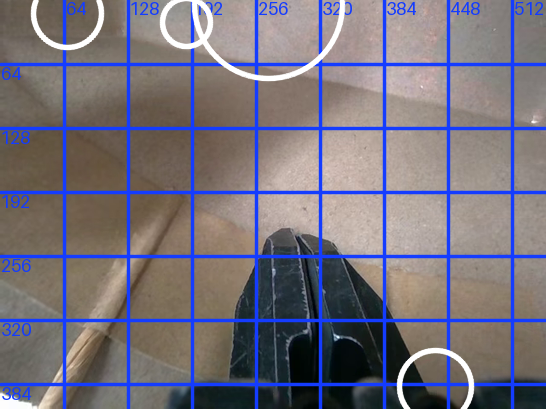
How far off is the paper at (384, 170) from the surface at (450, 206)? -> 1 inch
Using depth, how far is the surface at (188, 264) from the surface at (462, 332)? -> 3 inches
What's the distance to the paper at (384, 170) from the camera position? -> 6 inches
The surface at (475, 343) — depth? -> 4 inches
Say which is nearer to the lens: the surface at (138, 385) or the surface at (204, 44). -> the surface at (138, 385)
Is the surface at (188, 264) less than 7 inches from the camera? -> yes
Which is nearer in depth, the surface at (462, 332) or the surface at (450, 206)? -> the surface at (462, 332)
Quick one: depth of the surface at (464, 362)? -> 3 inches
